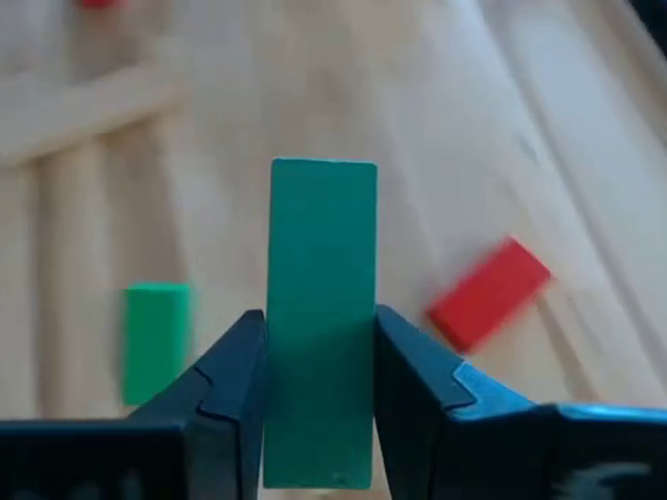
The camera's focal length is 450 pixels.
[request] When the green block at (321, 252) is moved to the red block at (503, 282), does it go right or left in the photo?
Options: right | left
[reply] right
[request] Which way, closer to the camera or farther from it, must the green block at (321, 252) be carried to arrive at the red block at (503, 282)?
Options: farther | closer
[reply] farther
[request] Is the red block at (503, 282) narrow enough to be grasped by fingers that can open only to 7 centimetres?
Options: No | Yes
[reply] Yes
